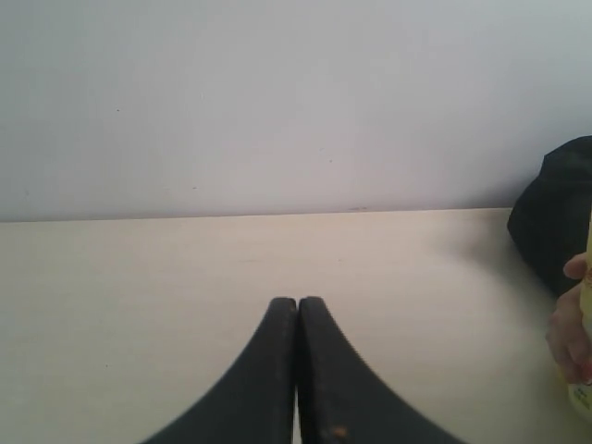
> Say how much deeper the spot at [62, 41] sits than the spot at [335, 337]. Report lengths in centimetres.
50.3 cm
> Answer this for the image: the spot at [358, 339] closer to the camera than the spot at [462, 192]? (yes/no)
yes
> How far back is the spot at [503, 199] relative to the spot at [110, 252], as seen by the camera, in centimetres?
14.8 cm
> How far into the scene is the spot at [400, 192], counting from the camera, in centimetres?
73.0 cm
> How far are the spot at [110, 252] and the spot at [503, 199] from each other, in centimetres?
60.4 cm
